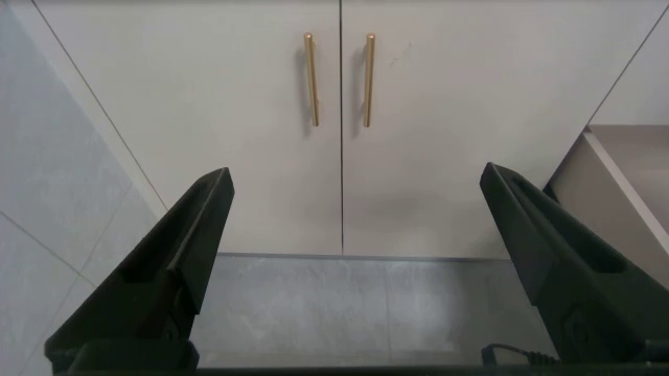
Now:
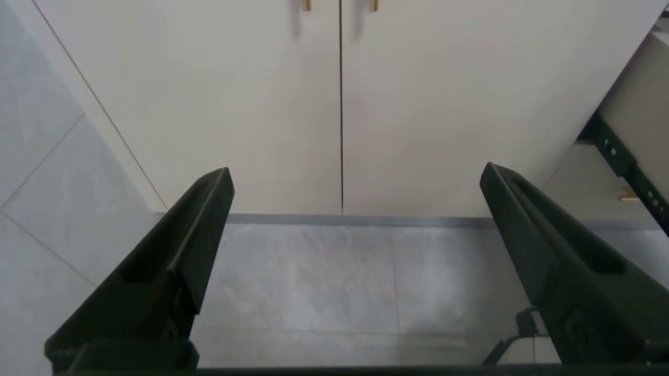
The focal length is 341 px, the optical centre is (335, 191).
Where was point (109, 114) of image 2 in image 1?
[151, 184]
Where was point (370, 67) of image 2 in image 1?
[365, 156]
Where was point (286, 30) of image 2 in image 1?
[299, 133]
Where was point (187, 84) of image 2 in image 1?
[218, 165]
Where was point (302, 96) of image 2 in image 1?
[310, 174]
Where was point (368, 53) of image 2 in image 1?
[363, 148]
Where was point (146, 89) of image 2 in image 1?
[184, 168]
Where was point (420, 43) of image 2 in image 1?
[404, 142]
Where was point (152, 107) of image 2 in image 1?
[187, 180]
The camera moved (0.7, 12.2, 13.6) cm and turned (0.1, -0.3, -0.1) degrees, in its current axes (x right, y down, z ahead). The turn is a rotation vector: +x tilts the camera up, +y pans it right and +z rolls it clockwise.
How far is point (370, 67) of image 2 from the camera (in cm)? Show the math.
Same point in image 1: (365, 156)
Lens distortion: small
Corrected for the turn = (365, 156) rotated by (-0.1, 0.3, 0.1) degrees = (367, 157)
Shift in y = 157 - 67 = 90 px
Pixels from centre = 157 - 191 = -34 px
Depth = (focal length × move down - pixels from centre × move ahead) / shift = (341 × 12.2 - (-34) × 13.6) / 90 = (4160.2 - (-462.4)) / 90 = 4622.6 / 90 = 51.4 cm
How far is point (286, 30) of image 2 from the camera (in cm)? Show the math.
Same point in image 1: (299, 133)
Lens distortion: small
Corrected for the turn = (299, 133) rotated by (-0.1, 0.3, 0.1) degrees = (301, 134)
Shift in y = 134 - 30 = 104 px
Pixels from centre = 134 - 191 = -57 px
Depth = (focal length × move down - pixels from centre × move ahead) / shift = (341 × 12.2 - (-57) × 13.6) / 104 = (4160.2 - (-775.2)) / 104 = 4935.4 / 104 = 47.5 cm
